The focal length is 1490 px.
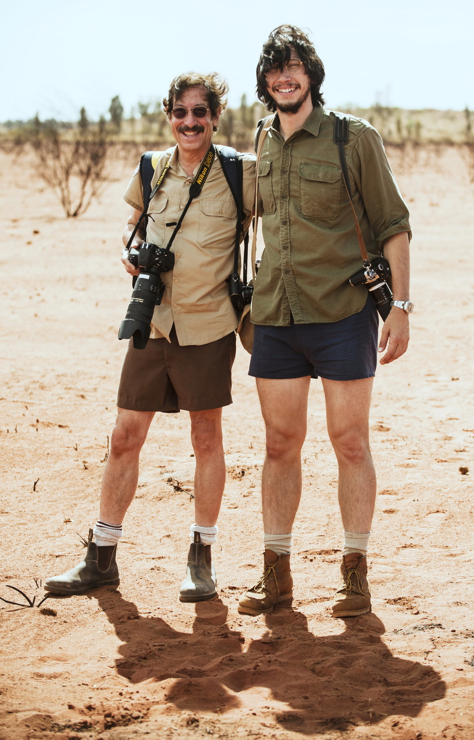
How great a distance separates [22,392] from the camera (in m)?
11.4

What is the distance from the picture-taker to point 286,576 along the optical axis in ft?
19.3

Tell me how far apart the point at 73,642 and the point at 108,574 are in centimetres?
85

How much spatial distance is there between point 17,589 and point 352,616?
1.29 metres

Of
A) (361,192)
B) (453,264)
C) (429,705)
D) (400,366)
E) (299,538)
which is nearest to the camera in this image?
(429,705)

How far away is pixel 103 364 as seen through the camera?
42.7ft

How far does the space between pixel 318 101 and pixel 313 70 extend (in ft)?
0.56

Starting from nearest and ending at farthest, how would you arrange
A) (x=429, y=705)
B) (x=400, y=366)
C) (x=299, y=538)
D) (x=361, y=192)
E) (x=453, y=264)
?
1. (x=429, y=705)
2. (x=361, y=192)
3. (x=299, y=538)
4. (x=400, y=366)
5. (x=453, y=264)

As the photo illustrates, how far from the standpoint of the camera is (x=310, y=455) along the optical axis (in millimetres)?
9297

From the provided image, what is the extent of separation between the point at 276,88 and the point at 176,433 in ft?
16.1

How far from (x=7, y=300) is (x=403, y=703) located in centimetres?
1320

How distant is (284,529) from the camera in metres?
5.87

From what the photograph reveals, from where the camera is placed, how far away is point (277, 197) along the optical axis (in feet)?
18.2

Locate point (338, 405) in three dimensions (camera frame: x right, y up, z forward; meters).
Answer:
(0.38, -0.13, 5.56)

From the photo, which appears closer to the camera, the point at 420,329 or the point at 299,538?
the point at 299,538

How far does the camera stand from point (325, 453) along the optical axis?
9.41 meters

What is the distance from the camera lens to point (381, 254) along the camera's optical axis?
18.5ft

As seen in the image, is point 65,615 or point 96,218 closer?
point 65,615

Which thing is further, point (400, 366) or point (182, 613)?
point (400, 366)

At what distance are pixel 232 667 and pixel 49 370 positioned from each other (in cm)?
783

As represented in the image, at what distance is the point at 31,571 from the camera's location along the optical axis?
255 inches

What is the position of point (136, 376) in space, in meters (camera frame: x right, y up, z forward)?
(-0.40, -0.03, 5.99)

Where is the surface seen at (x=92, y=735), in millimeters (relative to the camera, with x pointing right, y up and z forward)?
(-402, -1014, 4137)
